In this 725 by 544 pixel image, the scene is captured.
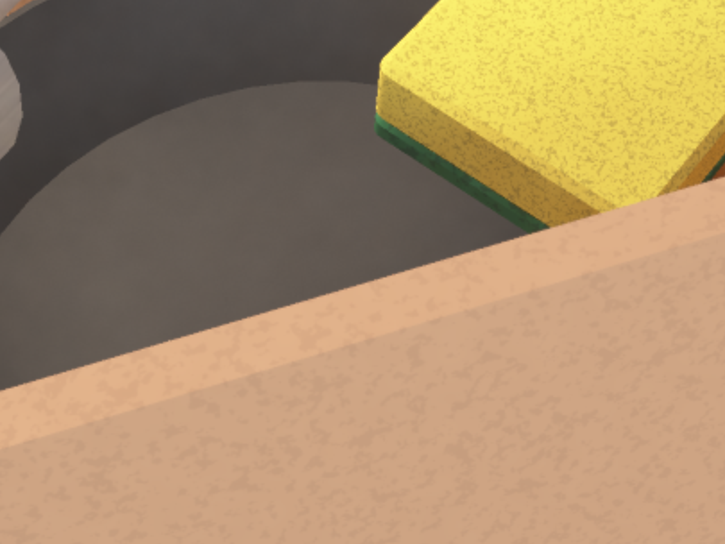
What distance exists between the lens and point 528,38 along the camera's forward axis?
40.2cm

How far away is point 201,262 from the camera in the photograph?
22.19 inches

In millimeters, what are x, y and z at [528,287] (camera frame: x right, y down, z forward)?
(23, 2, 257)

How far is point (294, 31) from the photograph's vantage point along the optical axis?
60.5 centimetres

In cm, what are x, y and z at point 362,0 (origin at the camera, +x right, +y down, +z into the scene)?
(0.0, -8.5, 59.6)

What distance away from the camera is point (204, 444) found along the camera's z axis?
26.2cm

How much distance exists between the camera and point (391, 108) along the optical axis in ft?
1.33

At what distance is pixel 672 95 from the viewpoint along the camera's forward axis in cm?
39.6

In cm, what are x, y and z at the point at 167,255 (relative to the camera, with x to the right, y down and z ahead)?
(-5.8, -0.5, 56.8)

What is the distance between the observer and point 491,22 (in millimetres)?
404

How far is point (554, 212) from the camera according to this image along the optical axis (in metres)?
0.39

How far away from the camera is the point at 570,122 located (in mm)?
391
